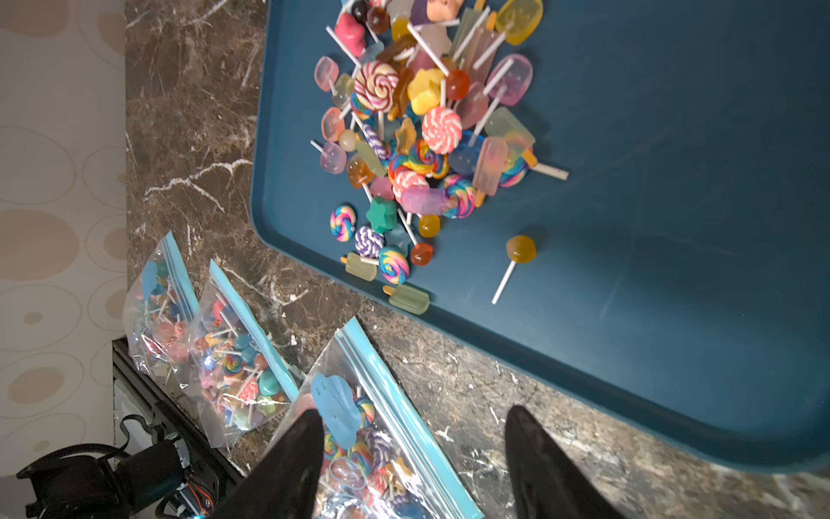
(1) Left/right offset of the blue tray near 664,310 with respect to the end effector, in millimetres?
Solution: Close to 115 millimetres right.
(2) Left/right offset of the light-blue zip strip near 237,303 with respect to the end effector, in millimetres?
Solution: Close to 177 millimetres left.
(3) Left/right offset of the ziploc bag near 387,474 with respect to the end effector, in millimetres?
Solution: Close to 21 millimetres left.
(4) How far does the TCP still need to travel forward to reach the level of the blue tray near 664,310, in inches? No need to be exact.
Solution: Looks like 2 inches.
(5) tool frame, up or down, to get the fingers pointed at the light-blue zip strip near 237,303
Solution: Move down.
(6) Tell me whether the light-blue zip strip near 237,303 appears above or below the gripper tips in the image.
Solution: In the image, the light-blue zip strip near 237,303 is above the gripper tips.
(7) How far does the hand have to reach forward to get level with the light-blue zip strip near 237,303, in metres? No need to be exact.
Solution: 0.18 metres.
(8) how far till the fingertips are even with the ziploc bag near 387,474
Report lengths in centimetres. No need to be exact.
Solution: 7 centimetres in the pointing direction.
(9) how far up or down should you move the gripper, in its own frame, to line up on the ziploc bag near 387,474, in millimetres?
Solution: Shift 152 millimetres down.
